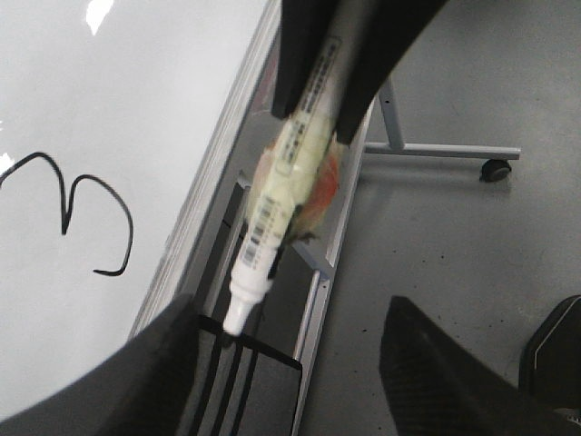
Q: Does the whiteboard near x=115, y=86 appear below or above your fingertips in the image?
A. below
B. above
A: B
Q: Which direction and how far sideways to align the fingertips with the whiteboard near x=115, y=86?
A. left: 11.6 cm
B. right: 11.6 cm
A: A
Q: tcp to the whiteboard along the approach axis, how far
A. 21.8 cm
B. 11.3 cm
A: A
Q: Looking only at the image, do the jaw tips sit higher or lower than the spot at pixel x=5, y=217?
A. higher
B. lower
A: B
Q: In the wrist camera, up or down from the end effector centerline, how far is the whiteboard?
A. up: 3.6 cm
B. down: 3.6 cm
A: A
